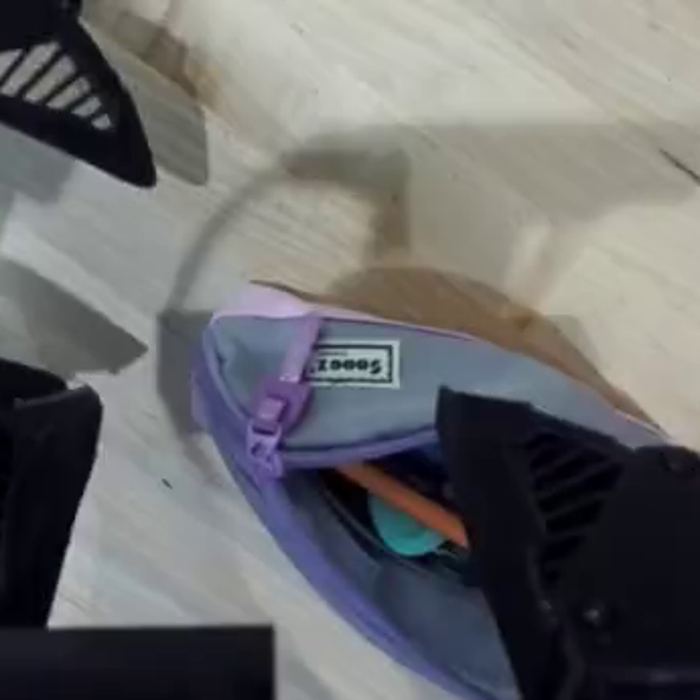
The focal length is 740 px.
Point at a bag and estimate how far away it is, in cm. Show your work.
Location: (319, 378)
Edges: (319, 592), (462, 335)
Size in pixels = √((462 - 319)² + (592 - 335)²) = 294 px
Real size ≈ 10.6 cm
Depth = focal length × real size / size in pixels = 740 × 10.6 / 294 = 26.7 cm
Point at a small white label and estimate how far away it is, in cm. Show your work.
Location: (356, 364)
Edges: (309, 362), (398, 364)
Size in pixels = √((398 - 309)² + (364 - 362)²) = 89 px
Real size ≈ 3.3 cm
Depth = focal length × real size / size in pixels = 740 × 3.3 / 89 = 27.4 cm
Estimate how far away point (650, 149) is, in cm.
29.8
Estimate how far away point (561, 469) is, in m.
0.143
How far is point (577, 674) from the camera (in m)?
0.103
